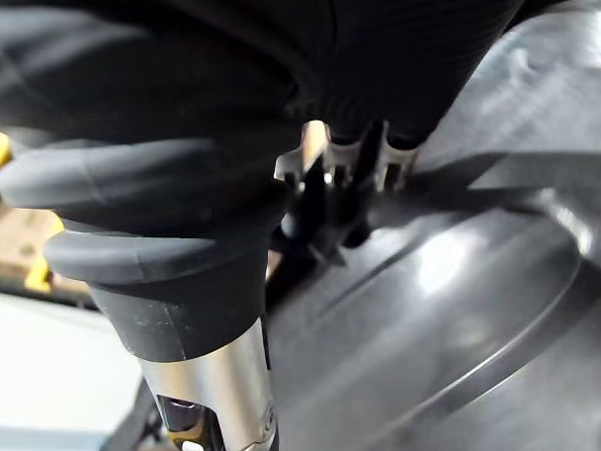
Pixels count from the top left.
[INFO] real distance pixel <162, 356> to pixel <209, 443>: 3.5 centimeters.
[INFO] camera range to pixel <244, 357>: 7.5 centimeters.
[INFO] camera-nearest of pixel <392, 156> and pixel <209, 443>: Pixel <209, 443>.
[INFO] pixel <162, 356> distance to camera: 6.7 centimeters.
